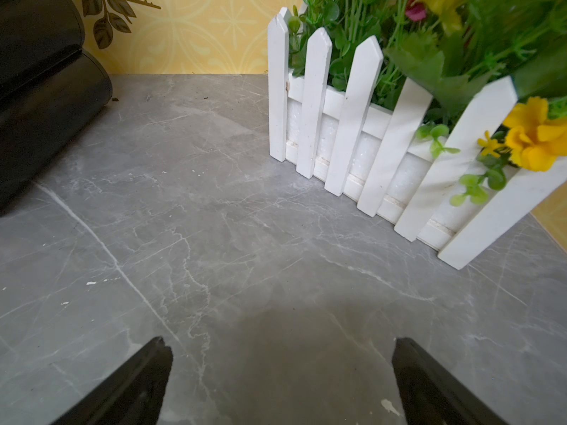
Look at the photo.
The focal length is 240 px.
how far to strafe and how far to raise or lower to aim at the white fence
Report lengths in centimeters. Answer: right 5.7 / up 6.1
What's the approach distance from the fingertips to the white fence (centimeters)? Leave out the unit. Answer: 12.6
